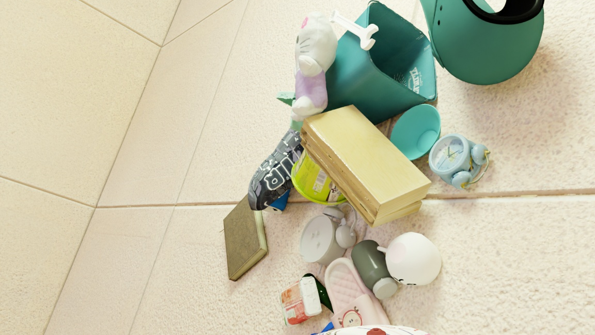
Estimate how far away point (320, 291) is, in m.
0.965
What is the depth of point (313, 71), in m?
0.915
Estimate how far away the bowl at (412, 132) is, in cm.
93.7
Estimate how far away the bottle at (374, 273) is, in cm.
88.3
